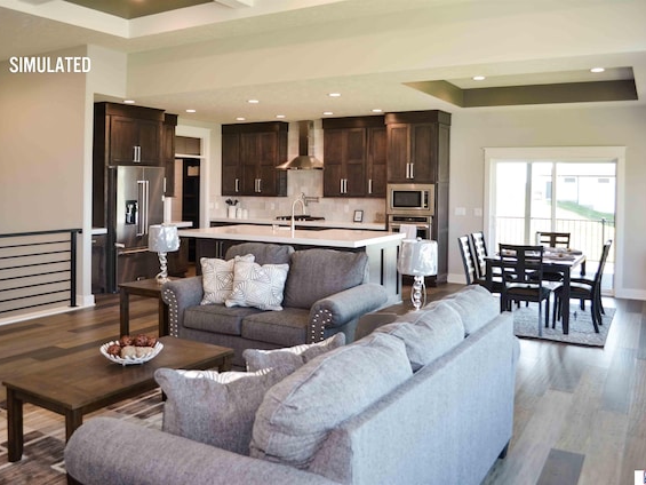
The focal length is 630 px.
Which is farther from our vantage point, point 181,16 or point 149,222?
point 149,222

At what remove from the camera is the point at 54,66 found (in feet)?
24.6

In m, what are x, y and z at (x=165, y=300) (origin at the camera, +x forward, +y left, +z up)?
(4.99, 1.25, -0.46)

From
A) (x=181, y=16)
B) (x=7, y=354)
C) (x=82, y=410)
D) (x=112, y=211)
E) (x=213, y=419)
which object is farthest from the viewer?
(x=112, y=211)

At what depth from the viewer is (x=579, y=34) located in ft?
16.9

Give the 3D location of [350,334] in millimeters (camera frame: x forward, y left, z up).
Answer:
(4621, -202, -676)

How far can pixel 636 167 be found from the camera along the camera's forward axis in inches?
330

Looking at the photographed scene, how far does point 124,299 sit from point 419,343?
144 inches

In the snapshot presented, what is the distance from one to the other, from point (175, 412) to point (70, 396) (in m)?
1.23

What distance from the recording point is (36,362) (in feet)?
16.6

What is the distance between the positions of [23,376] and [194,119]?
7.82m

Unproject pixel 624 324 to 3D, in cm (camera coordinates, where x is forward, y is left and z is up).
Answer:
(680, -326, -88)

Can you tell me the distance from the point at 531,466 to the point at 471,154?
6.81 meters

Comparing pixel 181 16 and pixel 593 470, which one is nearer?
pixel 593 470

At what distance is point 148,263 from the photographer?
8.73m

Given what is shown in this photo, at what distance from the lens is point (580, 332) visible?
6.33 metres

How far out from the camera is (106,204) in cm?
814

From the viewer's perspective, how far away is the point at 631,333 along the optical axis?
6.37 metres

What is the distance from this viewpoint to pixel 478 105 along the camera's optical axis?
9.00m

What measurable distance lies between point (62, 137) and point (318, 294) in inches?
171

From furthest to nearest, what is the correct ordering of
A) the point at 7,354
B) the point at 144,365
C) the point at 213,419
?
the point at 7,354, the point at 144,365, the point at 213,419

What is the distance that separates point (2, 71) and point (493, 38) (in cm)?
621

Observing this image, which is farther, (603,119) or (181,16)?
(603,119)
